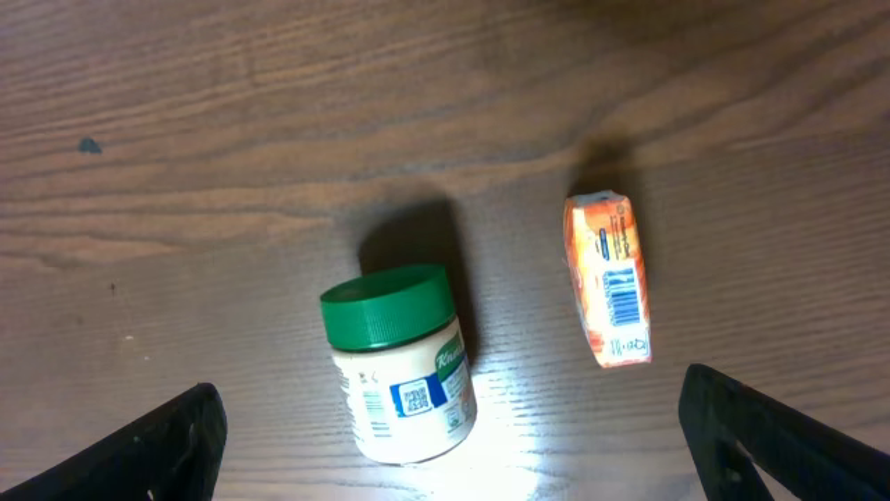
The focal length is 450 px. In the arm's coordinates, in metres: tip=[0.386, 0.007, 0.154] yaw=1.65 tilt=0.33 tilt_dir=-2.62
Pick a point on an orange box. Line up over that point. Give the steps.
Orange box: pixel (604, 252)
Where the gripper would land: (484, 271)
Offset right in the image: about 0.054 m
Offset up in the image: about 0.020 m
Image right, in the arm's axes = (cos(yaw), sin(yaw)) = (cos(1.65), sin(1.65)) = (-0.079, 0.997)
Image up, in the arm's axes = (-sin(yaw), cos(yaw)) = (-0.997, -0.079)
Move = offset right * image right + offset up * image up = 0.054 * (-0.079, 0.997) + 0.020 * (-0.997, -0.079) = (-0.024, 0.052) m
New position = tip + move = (0.386, 0.007) + (-0.024, 0.052) = (0.362, 0.059) m
Length of the move = sqrt((-0.024)^2 + 0.052^2) = 0.057 m
Already lined up (within 0.02 m)? 0.057 >= 0.02, so no
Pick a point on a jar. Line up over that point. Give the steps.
Jar: pixel (387, 311)
Where the gripper would land: (484, 271)
Offset right in the image: about -0.040 m
Offset up in the image: about -0.008 m
Image right, in the arm's axes = (cos(yaw), sin(yaw)) = (cos(1.65), sin(1.65)) = (-0.079, 0.997)
Image up, in the arm's axes = (-sin(yaw), cos(yaw)) = (-0.997, -0.079)
Move = offset right * image right + offset up * image up = -0.040 * (-0.079, 0.997) + (-0.008) * (-0.997, -0.079) = (0.011, -0.039) m
New position = tip + move = (0.386, 0.007) + (0.011, -0.039) = (0.397, -0.032) m
Length of the move = sqrt(0.011^2 + (-0.039)^2) = 0.041 m
Already lined up (within 0.02 m)? 0.041 >= 0.02, so no
